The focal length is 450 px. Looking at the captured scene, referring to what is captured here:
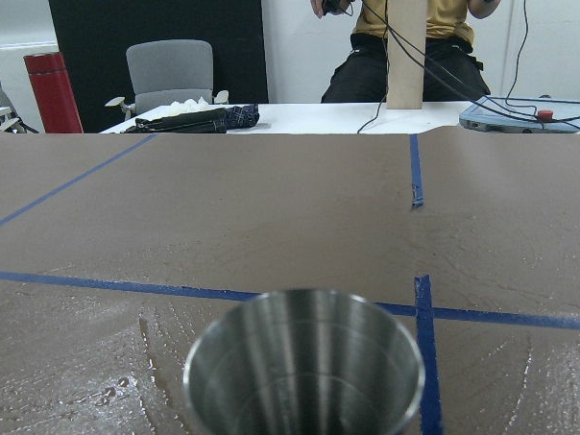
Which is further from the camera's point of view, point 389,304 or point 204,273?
point 204,273

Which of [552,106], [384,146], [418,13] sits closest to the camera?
[384,146]

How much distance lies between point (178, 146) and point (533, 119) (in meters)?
0.709

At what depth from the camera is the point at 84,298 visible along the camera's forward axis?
321mm

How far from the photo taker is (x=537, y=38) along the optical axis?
7.151 ft

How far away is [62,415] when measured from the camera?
0.746ft

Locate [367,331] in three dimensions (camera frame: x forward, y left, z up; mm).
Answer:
(107, -19, -27)

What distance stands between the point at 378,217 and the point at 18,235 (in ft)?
1.098

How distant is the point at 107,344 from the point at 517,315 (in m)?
0.252

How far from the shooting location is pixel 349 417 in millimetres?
119

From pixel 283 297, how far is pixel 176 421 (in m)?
0.148

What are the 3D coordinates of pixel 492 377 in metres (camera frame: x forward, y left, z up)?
(0.230, -0.105, -0.083)

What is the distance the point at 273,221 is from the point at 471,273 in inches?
6.94

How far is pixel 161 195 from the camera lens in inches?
19.16

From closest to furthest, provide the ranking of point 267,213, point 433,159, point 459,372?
point 459,372 < point 267,213 < point 433,159

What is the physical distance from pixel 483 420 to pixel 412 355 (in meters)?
0.145

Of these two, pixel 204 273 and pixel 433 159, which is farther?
pixel 433 159

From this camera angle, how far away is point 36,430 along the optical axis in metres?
0.220

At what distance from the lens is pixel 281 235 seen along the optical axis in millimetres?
384

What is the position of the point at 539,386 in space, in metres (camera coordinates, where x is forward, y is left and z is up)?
(0.223, -0.125, -0.085)

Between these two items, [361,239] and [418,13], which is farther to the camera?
[418,13]

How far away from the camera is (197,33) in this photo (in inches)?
91.10

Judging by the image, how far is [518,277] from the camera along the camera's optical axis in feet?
1.005
